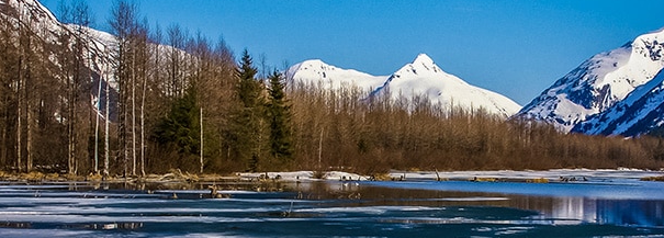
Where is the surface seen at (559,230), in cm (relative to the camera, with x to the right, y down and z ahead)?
(593, 293, 2293)

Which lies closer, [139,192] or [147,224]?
[147,224]

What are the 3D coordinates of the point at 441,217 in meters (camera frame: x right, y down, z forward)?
(3.27, 2.94, 26.41)

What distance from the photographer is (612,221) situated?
2708 cm

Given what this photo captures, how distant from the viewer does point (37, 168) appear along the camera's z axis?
57736 millimetres

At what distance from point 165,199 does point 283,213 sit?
335 inches

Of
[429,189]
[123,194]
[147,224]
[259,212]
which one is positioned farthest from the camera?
[429,189]

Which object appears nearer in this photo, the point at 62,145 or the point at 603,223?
the point at 603,223

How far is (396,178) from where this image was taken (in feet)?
225

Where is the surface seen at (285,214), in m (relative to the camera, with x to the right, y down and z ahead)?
(-1.35, 2.84, 26.73)

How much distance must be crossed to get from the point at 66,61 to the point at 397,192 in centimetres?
3075

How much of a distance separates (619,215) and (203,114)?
1572 inches

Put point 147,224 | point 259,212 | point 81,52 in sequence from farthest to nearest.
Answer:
point 81,52 → point 259,212 → point 147,224

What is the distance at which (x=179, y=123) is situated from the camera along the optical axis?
206 feet

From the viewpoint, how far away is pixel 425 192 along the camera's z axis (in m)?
45.2

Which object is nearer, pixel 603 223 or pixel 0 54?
pixel 603 223

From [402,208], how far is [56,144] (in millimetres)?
38919

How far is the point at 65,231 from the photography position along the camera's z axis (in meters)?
20.3

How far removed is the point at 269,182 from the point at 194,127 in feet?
37.8

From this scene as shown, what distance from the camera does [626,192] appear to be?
51.1 meters

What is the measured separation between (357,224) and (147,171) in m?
40.5

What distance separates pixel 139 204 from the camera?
99.0ft

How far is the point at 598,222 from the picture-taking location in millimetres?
26417
